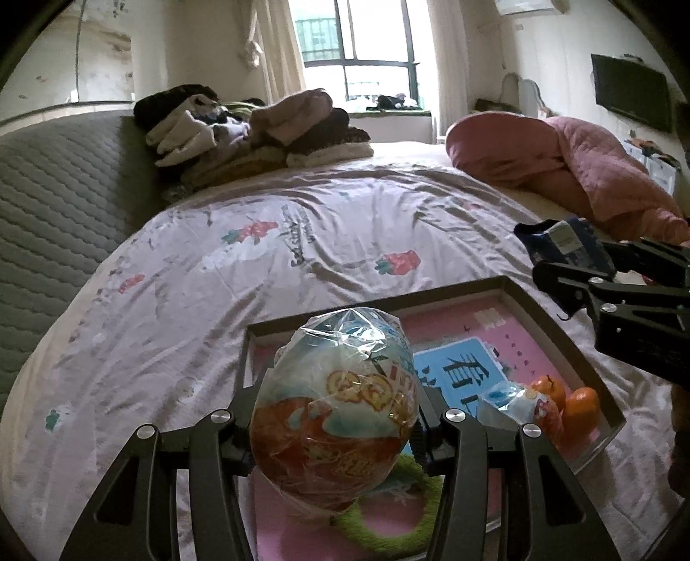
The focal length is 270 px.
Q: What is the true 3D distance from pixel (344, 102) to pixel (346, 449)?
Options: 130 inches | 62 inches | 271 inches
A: 130 inches
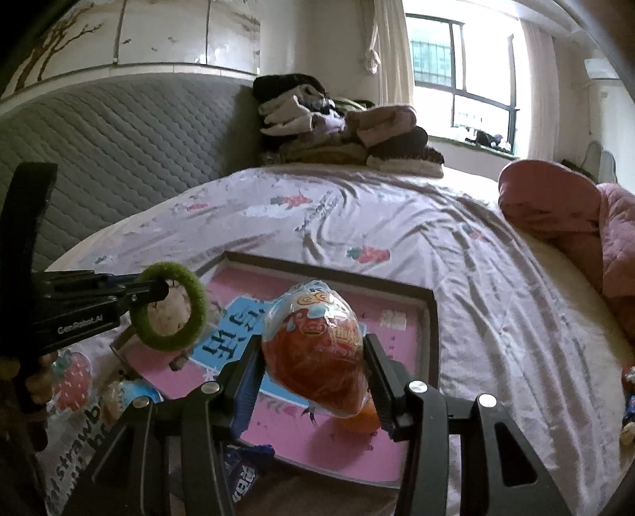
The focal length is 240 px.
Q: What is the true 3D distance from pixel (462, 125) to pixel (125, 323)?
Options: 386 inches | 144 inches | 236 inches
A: 144 inches
